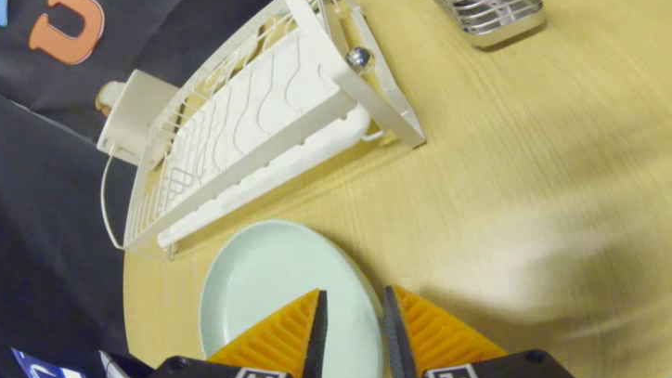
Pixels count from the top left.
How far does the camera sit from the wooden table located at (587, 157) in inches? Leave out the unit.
4.3
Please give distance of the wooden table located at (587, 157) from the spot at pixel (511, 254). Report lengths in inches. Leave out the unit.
2.7
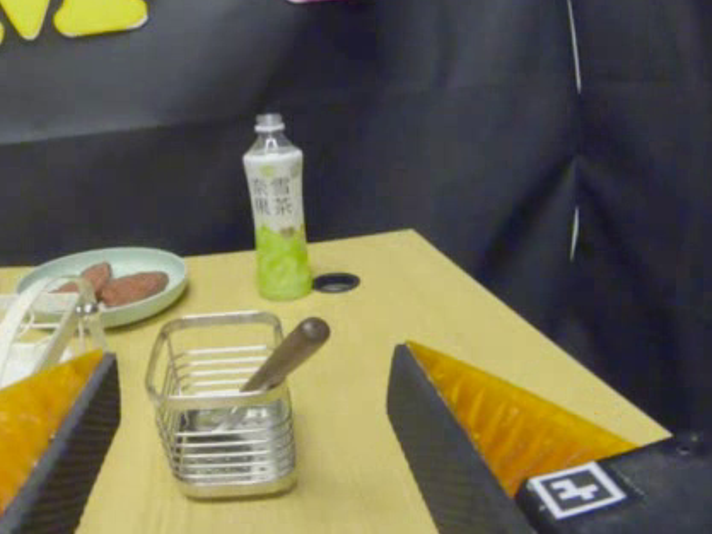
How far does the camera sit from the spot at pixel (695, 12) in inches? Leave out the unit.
22.5
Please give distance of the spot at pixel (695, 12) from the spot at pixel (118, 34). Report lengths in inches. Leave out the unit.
33.0
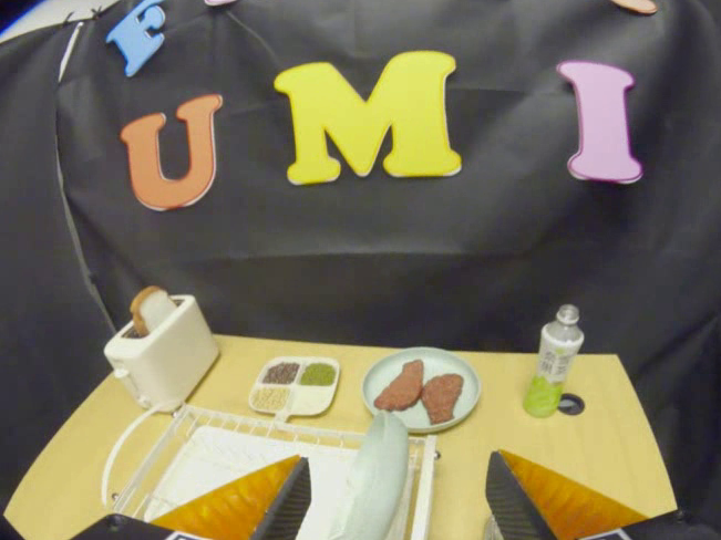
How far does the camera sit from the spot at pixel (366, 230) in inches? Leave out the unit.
28.6
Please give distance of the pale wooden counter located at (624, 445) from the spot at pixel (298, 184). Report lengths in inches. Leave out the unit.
31.6
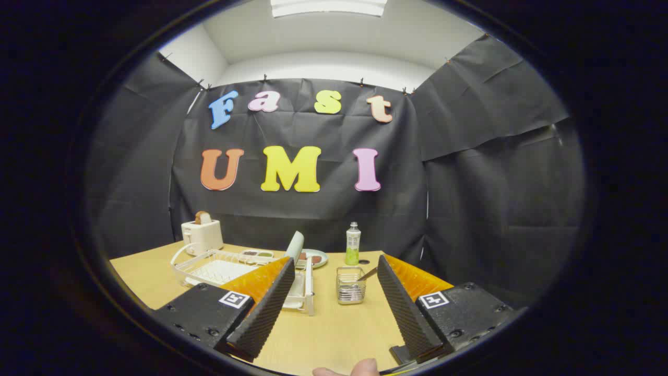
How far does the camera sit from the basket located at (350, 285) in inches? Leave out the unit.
13.4
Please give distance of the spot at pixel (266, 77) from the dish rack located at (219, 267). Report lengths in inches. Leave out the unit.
62.8
